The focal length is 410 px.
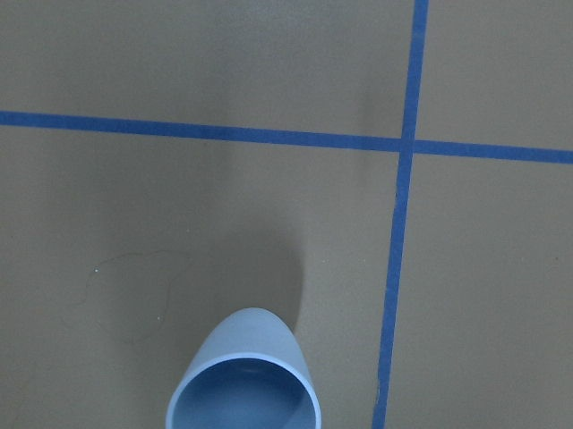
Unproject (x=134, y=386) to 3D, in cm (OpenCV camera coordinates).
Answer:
(-11.7, 13.3, 31.6)

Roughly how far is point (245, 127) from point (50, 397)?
0.254m

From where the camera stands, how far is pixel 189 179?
29.8 centimetres

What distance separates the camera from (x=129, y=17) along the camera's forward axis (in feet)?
0.928

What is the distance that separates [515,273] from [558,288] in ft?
0.122

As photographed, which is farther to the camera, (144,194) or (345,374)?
(345,374)

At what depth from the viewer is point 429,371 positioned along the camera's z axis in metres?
0.324

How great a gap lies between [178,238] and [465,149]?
0.220 meters

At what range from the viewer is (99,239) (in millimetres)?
301

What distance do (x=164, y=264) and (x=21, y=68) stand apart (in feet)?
0.551

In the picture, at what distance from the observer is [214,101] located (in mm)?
292

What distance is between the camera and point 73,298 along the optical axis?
1.004 feet

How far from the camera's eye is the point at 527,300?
319 millimetres

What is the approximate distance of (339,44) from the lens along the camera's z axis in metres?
0.290

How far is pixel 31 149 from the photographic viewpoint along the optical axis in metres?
0.291

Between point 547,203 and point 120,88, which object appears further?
point 547,203

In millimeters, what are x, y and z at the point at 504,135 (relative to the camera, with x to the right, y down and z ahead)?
(160, -57, 302)

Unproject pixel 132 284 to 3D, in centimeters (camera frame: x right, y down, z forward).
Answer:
(-11.4, 5.3, 30.6)

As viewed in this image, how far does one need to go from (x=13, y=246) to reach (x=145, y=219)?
9.7cm

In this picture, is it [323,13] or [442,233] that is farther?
[442,233]

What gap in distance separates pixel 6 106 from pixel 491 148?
1.139 ft
